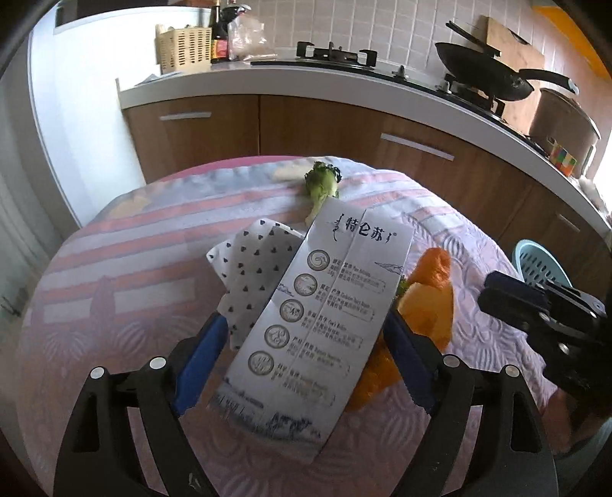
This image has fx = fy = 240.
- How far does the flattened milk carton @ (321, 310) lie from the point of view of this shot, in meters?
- About 0.101 meters from the camera.
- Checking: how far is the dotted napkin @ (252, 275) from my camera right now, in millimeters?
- 131 millimeters, roughly.
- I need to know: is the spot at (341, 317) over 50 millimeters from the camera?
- Yes
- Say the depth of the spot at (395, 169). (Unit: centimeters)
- 40.8 centimeters from the camera.
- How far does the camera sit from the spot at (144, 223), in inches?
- About 7.3 inches from the camera.
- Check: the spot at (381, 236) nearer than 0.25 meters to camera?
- Yes
